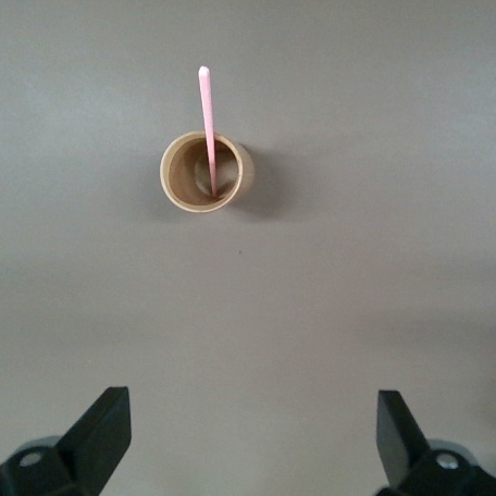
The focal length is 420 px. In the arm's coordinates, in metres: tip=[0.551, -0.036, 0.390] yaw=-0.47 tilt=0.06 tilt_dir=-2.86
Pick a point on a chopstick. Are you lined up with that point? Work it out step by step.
Chopstick: pixel (206, 114)
Going straight down, the gripper lands at: (287, 243)
Error right in the picture ≈ -0.065 m
Error up in the picture ≈ 0.142 m
Picture right, in the arm's axes = (cos(yaw), sin(yaw)) = (cos(-0.47), sin(-0.47)) = (0.892, -0.453)
Picture up, in the arm's axes = (-sin(yaw), cos(yaw)) = (0.453, 0.892)
Move = error right × picture right + error up × picture up = -0.065 × (0.892, -0.453) + 0.142 × (0.453, 0.892) = (0.006, 0.156) m
Goal = tip + move = (0.551, -0.036) + (0.006, 0.156) = (0.557, 0.120) m
Length of the move = √(0.006² + 0.156²) = 0.156 m
Lined up (within 0.02 m)? 0.156 ≥ 0.02, so no
